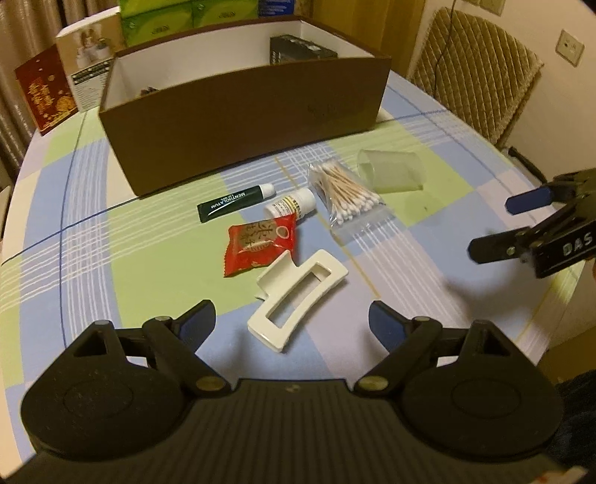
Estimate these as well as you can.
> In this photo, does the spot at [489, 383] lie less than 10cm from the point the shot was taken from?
Yep
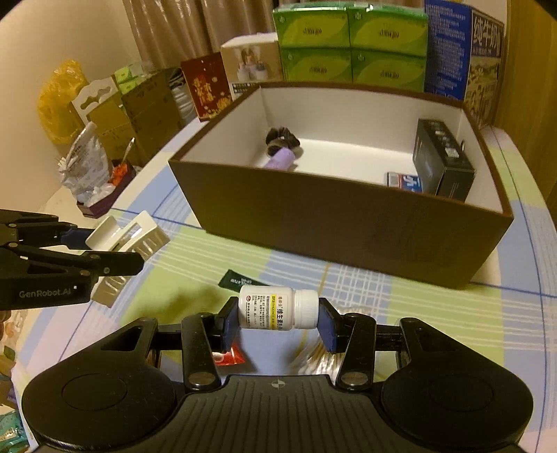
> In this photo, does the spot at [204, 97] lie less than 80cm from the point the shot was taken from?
Yep
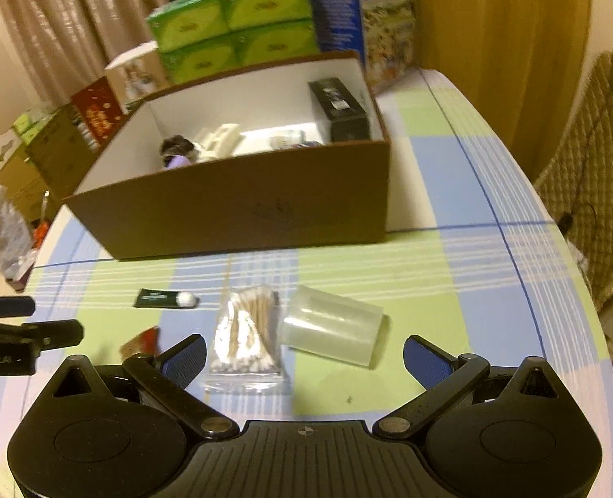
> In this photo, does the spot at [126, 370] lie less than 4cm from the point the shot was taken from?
Nope
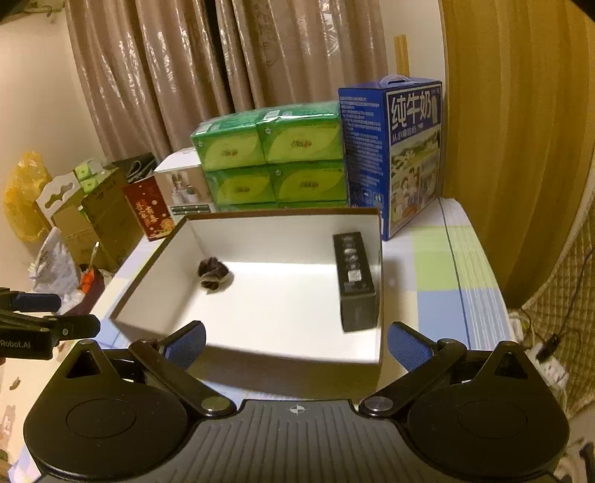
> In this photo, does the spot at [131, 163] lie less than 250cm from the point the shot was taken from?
Yep
